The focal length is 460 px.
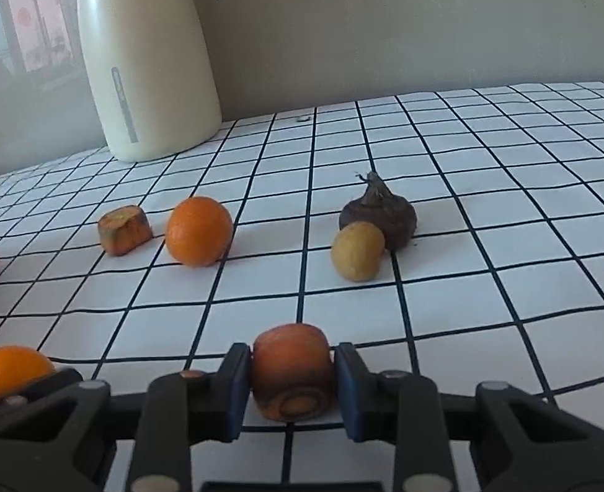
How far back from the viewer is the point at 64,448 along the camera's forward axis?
6.3 centimetres

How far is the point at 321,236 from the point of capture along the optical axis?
26.1 centimetres

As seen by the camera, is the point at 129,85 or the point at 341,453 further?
the point at 129,85

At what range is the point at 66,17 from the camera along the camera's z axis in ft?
1.57

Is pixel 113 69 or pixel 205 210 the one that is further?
pixel 113 69

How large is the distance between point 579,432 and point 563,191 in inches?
9.10

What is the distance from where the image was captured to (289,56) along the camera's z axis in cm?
50.1

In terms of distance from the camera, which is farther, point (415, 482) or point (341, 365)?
point (341, 365)

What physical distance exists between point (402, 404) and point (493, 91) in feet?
1.57

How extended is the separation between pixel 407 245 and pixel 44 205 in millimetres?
350

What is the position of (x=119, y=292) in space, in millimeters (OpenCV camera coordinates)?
(-102, 26, 245)

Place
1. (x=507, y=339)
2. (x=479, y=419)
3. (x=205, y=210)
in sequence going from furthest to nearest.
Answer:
(x=205, y=210) → (x=507, y=339) → (x=479, y=419)

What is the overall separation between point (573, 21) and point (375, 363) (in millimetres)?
519

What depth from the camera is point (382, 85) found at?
0.51 metres

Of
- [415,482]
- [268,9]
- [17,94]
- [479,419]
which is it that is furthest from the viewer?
[17,94]

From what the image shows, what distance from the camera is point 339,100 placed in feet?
1.71

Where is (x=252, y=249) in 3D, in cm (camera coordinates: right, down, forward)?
(-2.8, 0.2, 26.1)

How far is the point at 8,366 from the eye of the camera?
15.4 centimetres

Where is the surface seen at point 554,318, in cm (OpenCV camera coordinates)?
(10.4, 3.0, 16.9)

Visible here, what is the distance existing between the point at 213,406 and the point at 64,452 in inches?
1.51

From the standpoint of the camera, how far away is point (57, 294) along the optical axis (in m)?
0.26

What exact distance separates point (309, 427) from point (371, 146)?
0.27 metres

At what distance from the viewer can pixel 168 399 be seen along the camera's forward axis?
0.08m
